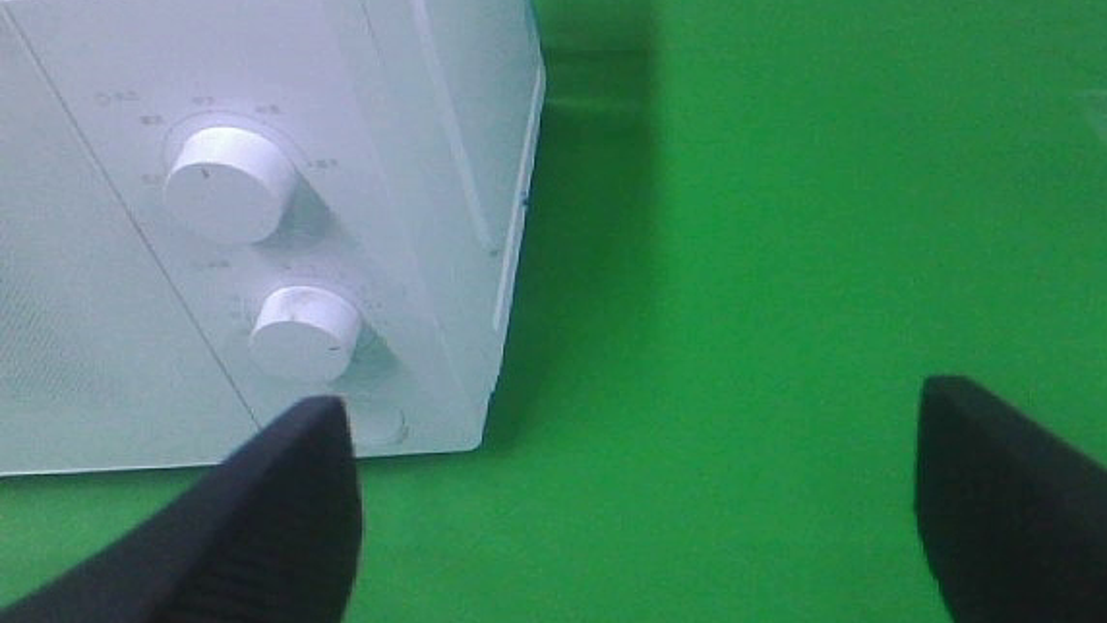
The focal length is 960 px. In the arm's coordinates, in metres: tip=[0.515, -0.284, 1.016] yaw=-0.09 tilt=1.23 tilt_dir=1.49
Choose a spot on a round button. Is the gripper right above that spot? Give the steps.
Round button: pixel (306, 327)
Going straight down, the gripper lands: below the picture
Offset right in the picture: about -0.111 m
Offset up in the picture: about 0.161 m
Picture right, in the arm's axes = (cos(yaw), sin(yaw)) = (cos(-0.09), sin(-0.09)) = (0.996, -0.090)
Picture up, in the arm's axes = (-sin(yaw), cos(yaw)) = (0.090, 0.996)
Move = offset right * picture right + offset up * picture up = -0.111 * (0.996, -0.090) + 0.161 * (0.090, 0.996) = (-0.096, 0.170) m
New position = tip + move = (0.515, -0.284) + (-0.096, 0.170) = (0.419, -0.114) m
Distance to move = sqrt((-0.096)^2 + 0.170^2) = 0.195 m
Lined up (within 0.02 m)? 0.195 >= 0.02, so no
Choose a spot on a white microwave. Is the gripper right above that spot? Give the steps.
White microwave: pixel (273, 60)
Going straight down, the gripper lands: below the picture
Offset right in the picture: about -0.101 m
Offset up in the picture: about 0.178 m
Picture right, in the arm's axes = (cos(yaw), sin(yaw)) = (cos(-0.09), sin(-0.09)) = (0.996, -0.090)
Picture up, in the arm's axes = (-sin(yaw), cos(yaw)) = (0.090, 0.996)
Move = offset right * picture right + offset up * picture up = -0.101 * (0.996, -0.090) + 0.178 * (0.090, 0.996) = (-0.085, 0.186) m
New position = tip + move = (0.515, -0.284) + (-0.085, 0.186) = (0.430, -0.098) m
Distance to move = sqrt((-0.085)^2 + 0.186^2) = 0.205 m
Lined up (within 0.02 m)? 0.205 >= 0.02, so no
